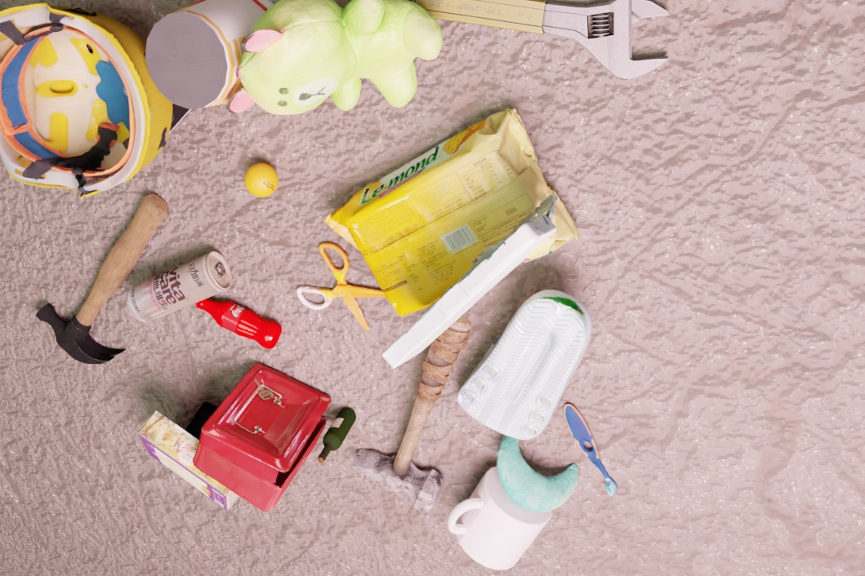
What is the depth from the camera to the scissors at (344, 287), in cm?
93.2
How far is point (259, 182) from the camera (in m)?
0.87
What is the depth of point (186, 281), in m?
0.95
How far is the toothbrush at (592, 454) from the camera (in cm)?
89.8
